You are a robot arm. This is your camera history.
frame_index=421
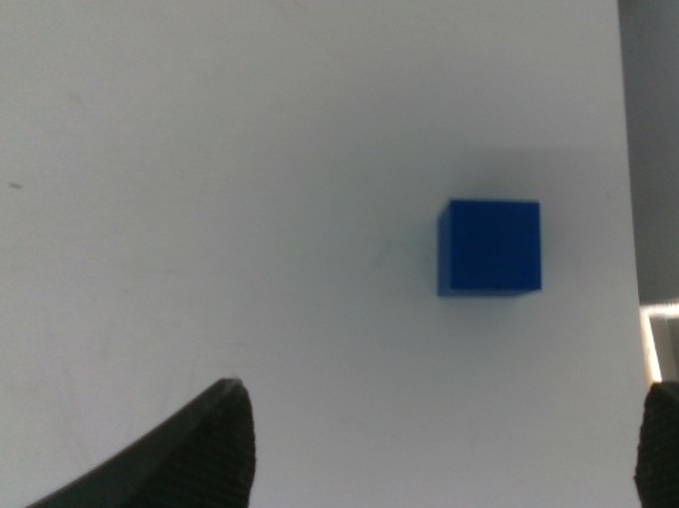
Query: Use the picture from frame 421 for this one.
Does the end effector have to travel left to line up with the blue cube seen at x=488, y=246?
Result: no
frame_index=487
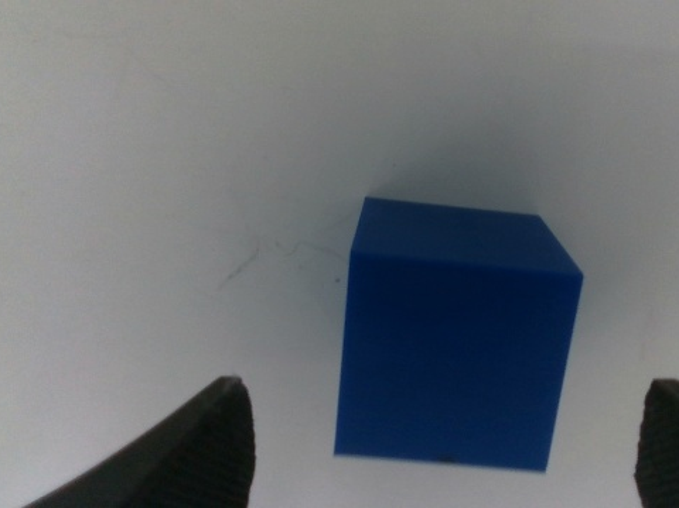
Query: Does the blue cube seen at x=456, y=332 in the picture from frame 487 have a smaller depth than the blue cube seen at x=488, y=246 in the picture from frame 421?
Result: yes
